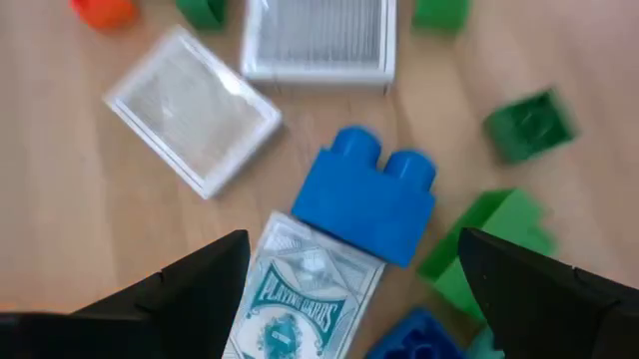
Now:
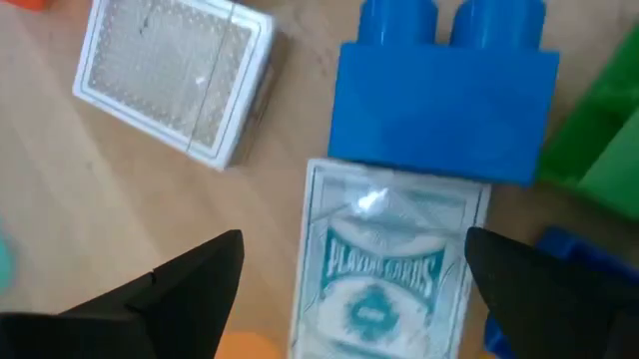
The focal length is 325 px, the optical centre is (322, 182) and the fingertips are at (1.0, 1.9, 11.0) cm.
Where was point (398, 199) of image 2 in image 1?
[324, 256]
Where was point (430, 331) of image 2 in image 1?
out of view
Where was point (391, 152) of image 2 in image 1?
[332, 222]
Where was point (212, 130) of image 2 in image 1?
[208, 167]
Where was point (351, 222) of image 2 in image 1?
[289, 264]
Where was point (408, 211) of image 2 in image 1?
[329, 267]
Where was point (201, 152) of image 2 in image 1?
[193, 180]
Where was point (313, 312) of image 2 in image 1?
[238, 325]
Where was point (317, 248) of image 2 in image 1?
[257, 276]
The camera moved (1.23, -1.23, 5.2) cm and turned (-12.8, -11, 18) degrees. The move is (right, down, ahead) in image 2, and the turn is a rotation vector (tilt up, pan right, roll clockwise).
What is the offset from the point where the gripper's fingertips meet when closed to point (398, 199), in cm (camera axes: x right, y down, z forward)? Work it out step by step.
Match in image 1: (324, 256)
Lens distortion: small
Corrected for the turn = (324, 256) rotated by (12.8, 11, -18) degrees = (397, 170)
Shift in y = 170 - 199 = -29 px
Pixels from centre = 170 - 182 = -12 px
Depth = (focal length × move down - pixels from centre × move ahead) / shift = (325 × (-1.23) - (-12) × 5.2) / (-29) = (-399.75 - (-62.4)) / (-29) = -337.35 / (-29) = 11.6 cm
Right of the camera = (x - centre x) × depth / focal length = (398 - 322) × 11.6 / 325 = 2.7 cm
Down from the camera = (y - centre y) × depth / focal length = (199 - 182) × 11.6 / 325 = 0.6 cm
Offset = (right, down, depth) - fingertips = (2.7, 0.6, 11.6) - (1.0, 1.9, 11.0) = (1.7, -1.3, 0.6) cm
If I closed now, would that point be between the fingertips? maybe
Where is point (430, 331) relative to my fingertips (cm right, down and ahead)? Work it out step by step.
Match in image 1: out of view, so can't triangulate
Depth by eye ≈ 12.0 cm
Right of the camera = (x - centre x) × depth / focal length = (430 - 322) × 12.0 / 325 = 4.0 cm
Down from the camera = (y - centre y) × depth / focal length = (331 - 182) × 12.0 / 325 = 5.5 cm
Offset = (right, down, depth) - fingertips = (4.0, 5.5, 12.0) - (1.0, 1.9, 11.0) = (3.0, 3.6, 1.0) cm
If I closed now, would that point be between the fingertips? no
